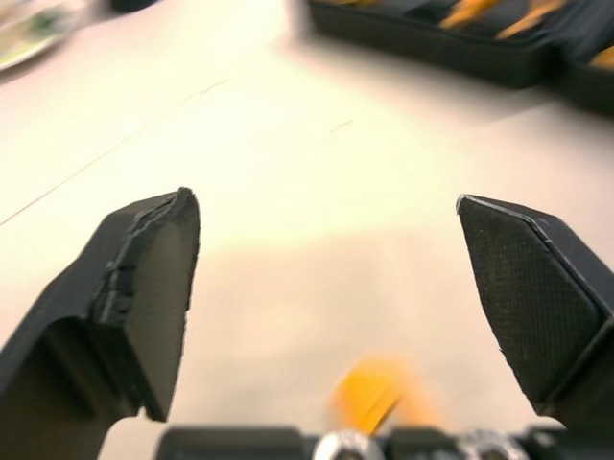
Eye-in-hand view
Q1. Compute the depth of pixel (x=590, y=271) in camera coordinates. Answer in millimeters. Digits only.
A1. 60

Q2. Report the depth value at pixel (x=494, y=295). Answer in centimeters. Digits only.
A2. 8.4

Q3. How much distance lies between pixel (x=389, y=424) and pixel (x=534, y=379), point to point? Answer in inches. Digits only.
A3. 2.6

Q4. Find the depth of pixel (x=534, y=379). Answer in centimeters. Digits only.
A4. 7.0

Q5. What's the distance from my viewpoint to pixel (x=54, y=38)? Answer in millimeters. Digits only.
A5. 400

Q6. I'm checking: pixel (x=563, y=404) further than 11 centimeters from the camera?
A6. No

